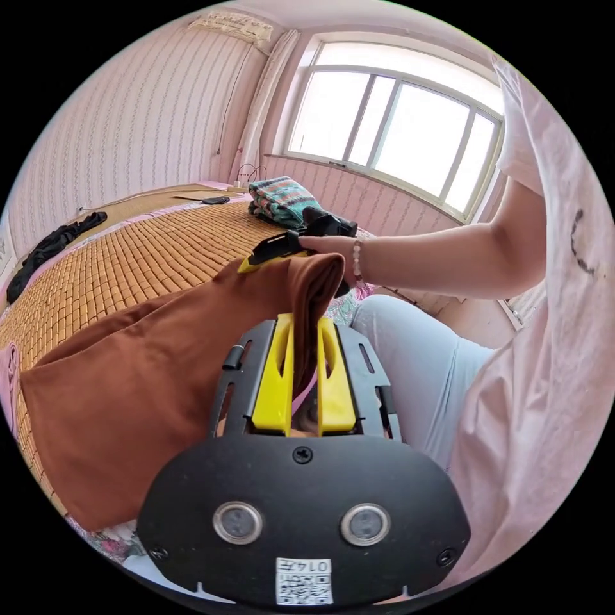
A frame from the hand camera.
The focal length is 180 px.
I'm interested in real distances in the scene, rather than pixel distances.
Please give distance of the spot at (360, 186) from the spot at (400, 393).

171.2 cm

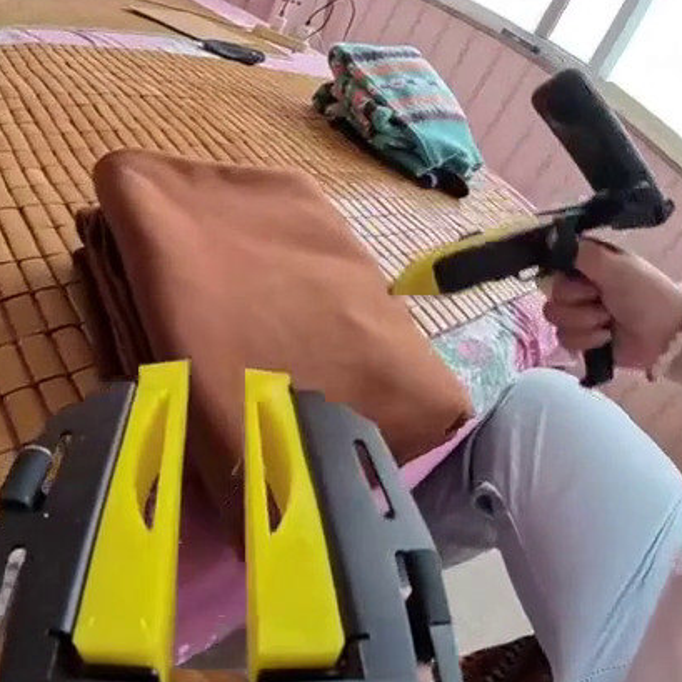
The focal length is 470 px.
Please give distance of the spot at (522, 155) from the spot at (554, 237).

168.9 cm

